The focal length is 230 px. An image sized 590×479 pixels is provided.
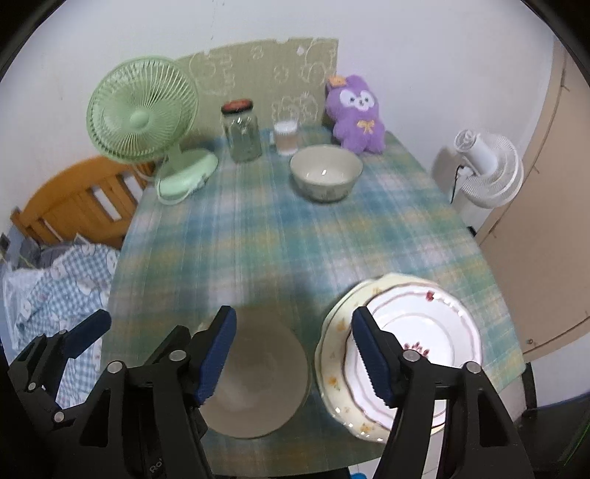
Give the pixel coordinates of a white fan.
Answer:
(486,170)

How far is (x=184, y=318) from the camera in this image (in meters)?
0.297

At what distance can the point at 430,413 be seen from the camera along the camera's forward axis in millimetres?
44

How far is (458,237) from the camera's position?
1.156 feet

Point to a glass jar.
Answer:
[242,133]

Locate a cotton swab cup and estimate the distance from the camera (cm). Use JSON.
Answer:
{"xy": [285, 136], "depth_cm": 46.6}

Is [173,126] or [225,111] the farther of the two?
[225,111]

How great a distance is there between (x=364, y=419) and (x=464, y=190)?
0.787 metres

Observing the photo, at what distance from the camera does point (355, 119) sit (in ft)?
1.487

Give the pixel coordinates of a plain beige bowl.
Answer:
(257, 379)

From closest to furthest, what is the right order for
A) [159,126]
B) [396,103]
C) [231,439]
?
[231,439] < [159,126] < [396,103]

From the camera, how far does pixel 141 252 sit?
14.50 inches

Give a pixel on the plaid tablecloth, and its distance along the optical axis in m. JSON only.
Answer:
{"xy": [266, 235], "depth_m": 0.374}

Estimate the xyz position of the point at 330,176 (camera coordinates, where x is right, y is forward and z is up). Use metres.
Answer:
(0.071, 0.417, 0.147)

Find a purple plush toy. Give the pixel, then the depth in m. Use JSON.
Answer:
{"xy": [356, 114], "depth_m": 0.448}

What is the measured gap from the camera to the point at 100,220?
654 mm

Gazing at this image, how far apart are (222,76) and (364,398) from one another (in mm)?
678

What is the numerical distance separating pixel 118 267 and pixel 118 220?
20.30 inches

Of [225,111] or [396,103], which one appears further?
[396,103]

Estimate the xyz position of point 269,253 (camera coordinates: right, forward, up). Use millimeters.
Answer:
(-38, 354, -1)

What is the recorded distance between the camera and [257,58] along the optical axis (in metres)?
0.397

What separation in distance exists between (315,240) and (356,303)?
0.456 ft

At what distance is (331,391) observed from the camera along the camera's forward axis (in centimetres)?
20.2
